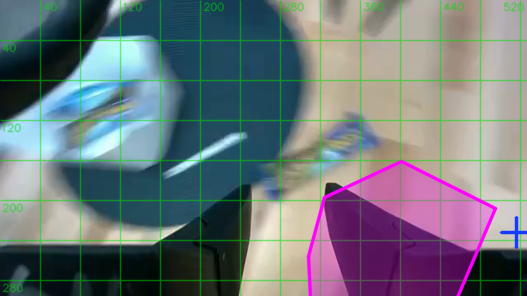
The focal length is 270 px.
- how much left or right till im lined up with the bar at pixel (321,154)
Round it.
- Right by 5 centimetres.
